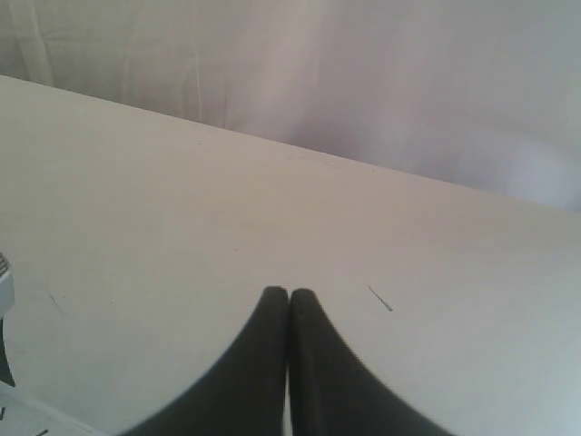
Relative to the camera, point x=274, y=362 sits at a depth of 3.2 inches.
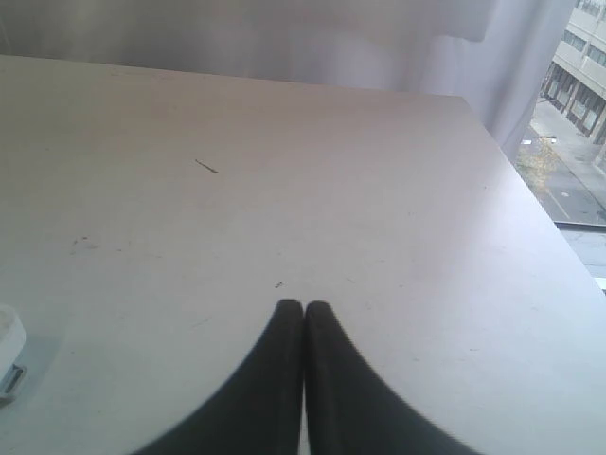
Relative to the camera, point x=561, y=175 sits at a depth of 76.4 inches.
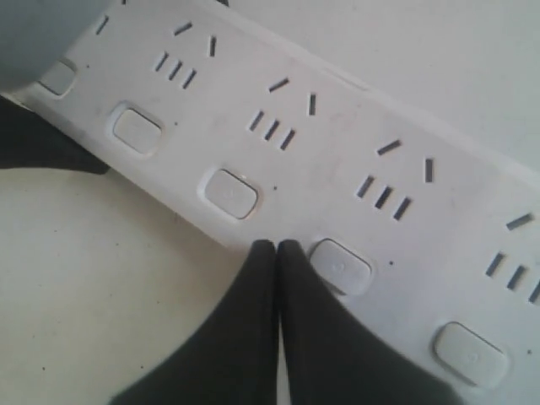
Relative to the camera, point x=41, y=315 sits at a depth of 6.3 inches.
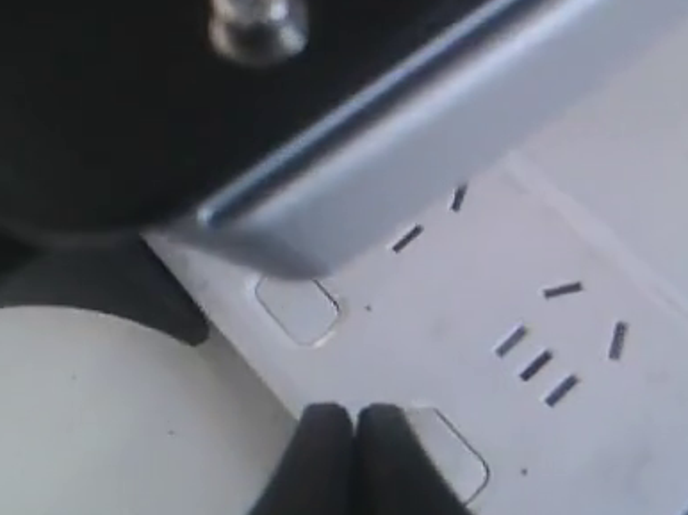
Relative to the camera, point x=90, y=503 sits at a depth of 7.8 inches.
